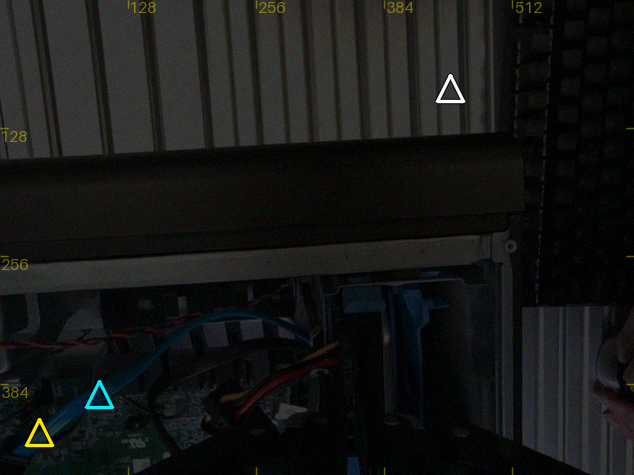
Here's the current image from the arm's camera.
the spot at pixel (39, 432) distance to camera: 6.9 inches.
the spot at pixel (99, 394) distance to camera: 6.7 inches.
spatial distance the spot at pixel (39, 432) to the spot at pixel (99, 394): 1.4 inches.
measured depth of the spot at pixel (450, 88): 12.0 inches.
